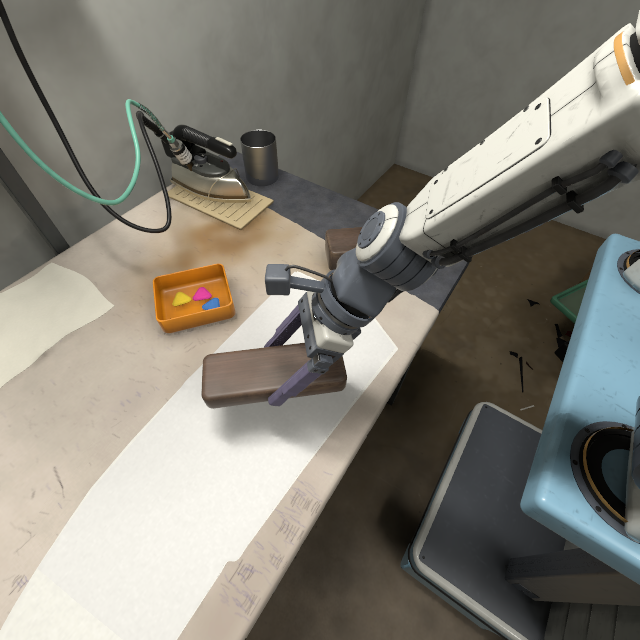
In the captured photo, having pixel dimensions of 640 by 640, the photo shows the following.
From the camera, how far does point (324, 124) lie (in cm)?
153.3

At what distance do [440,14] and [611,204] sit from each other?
1301 mm

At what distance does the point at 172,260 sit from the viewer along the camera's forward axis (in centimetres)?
75.2

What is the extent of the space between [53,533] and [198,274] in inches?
17.35

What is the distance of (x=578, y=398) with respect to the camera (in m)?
0.459

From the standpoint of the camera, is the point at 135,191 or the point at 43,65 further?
the point at 135,191

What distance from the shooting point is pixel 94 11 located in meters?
0.695

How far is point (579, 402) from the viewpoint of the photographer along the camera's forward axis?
456 mm

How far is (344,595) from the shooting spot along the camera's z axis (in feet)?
3.500

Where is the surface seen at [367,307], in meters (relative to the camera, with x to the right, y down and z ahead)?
(0.048, -0.013, 0.367)

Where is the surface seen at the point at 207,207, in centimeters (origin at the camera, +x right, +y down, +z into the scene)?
(-26.1, -26.1, 84.5)

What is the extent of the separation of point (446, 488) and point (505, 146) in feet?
3.387

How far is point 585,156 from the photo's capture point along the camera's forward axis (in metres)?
0.194

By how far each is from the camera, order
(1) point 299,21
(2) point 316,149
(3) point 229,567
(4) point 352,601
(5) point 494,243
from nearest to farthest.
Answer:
(5) point 494,243 → (3) point 229,567 → (4) point 352,601 → (1) point 299,21 → (2) point 316,149

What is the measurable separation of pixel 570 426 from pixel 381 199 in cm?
197.7

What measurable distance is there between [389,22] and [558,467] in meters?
1.885

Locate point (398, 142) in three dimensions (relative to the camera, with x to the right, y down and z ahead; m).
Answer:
(0.505, -1.142, 2.341)

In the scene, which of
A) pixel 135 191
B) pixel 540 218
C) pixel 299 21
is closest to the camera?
pixel 540 218

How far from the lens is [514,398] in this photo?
145.0 centimetres

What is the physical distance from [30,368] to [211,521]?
402mm

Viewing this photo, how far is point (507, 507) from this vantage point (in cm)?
101.4

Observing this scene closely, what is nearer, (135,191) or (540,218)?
(540,218)

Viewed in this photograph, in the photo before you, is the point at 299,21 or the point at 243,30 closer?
the point at 243,30
